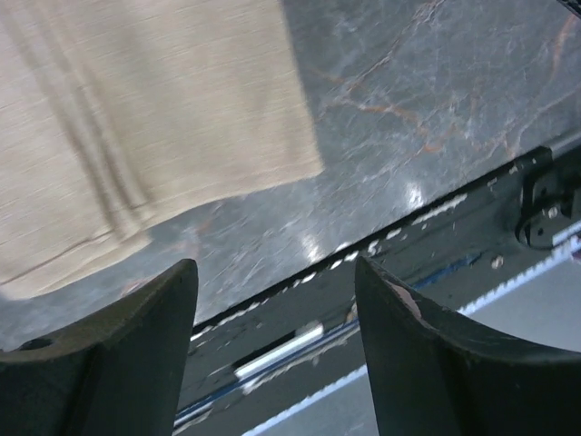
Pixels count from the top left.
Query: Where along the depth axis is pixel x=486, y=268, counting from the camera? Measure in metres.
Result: 0.33 metres
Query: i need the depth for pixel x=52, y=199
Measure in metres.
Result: 0.18 metres
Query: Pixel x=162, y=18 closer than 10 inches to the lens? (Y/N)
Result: Y
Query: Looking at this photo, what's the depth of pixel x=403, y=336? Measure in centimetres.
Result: 9 centimetres
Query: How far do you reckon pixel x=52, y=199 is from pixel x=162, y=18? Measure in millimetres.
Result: 97 millimetres
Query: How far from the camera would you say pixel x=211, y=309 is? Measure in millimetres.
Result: 246 millimetres
